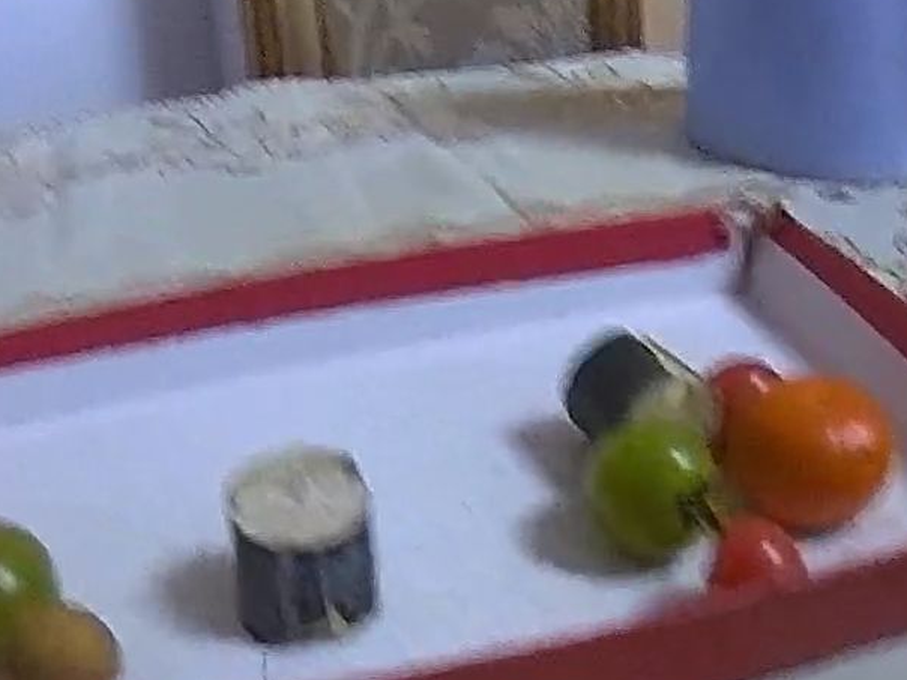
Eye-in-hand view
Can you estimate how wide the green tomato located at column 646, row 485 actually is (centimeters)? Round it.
about 3 centimeters
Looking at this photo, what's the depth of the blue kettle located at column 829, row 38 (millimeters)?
about 470 millimeters
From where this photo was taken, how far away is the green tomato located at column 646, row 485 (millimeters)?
about 264 millimeters
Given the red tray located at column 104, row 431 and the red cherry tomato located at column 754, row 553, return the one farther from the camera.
the red tray
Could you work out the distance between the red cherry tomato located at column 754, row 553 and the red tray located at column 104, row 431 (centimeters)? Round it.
about 21 centimeters
